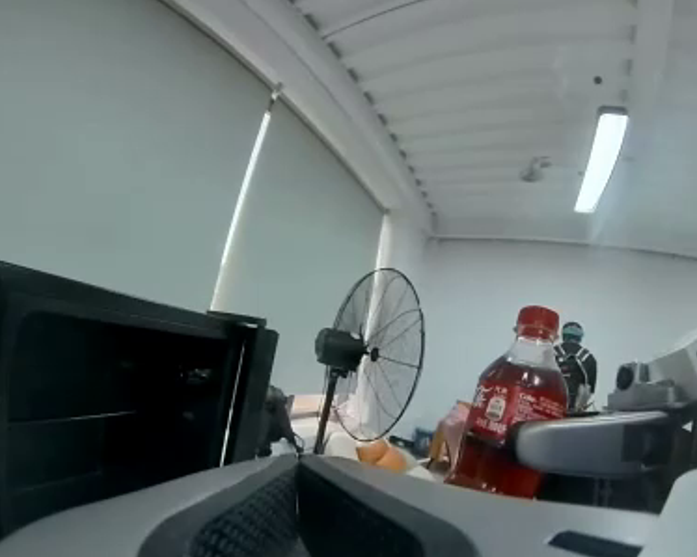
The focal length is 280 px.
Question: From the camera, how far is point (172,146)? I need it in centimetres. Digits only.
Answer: 112.1

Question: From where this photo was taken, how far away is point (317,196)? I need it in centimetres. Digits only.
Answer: 209.6

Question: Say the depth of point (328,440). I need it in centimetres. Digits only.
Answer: 181.7

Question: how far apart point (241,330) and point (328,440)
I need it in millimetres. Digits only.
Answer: 1771

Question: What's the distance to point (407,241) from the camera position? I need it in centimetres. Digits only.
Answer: 330.8

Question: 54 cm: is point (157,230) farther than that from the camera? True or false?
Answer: True

